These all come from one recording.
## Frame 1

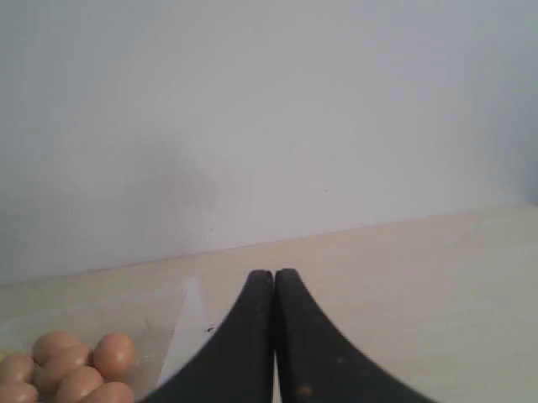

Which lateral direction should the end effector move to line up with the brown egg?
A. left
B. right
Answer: A
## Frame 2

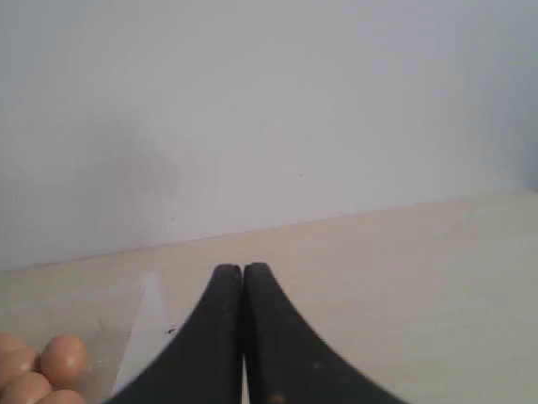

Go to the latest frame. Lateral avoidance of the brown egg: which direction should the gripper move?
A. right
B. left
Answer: A
